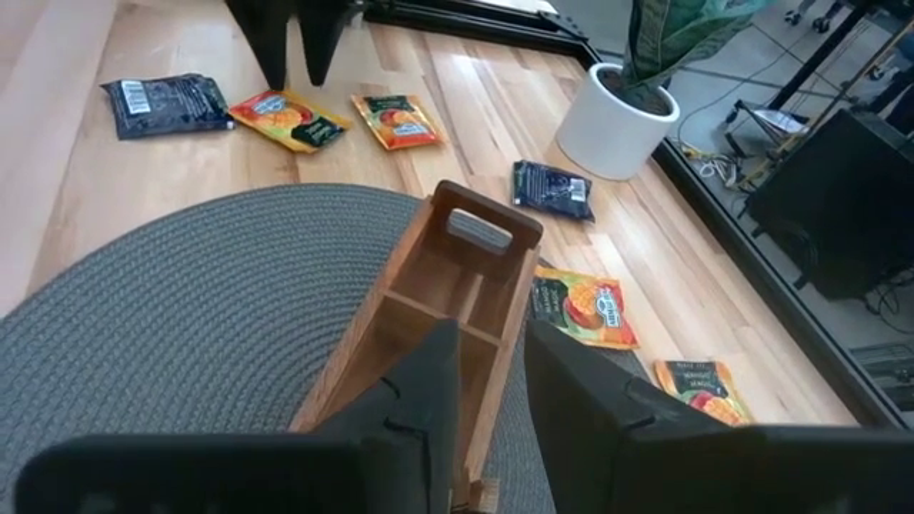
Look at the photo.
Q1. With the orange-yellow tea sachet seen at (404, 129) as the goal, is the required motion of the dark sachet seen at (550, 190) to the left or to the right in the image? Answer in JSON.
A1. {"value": "left"}

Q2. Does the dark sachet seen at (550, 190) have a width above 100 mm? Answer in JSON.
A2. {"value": false}

